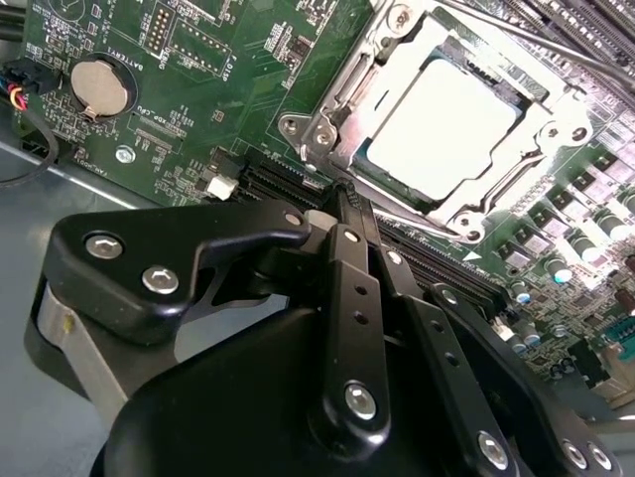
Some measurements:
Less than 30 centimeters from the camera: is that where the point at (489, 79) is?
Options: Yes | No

Yes

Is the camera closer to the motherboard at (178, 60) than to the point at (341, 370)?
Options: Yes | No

No

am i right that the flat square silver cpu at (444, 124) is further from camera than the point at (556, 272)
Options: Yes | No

No

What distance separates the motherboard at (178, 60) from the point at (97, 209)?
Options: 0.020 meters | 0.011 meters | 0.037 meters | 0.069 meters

0.069 meters

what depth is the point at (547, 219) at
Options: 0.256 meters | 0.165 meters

0.165 meters

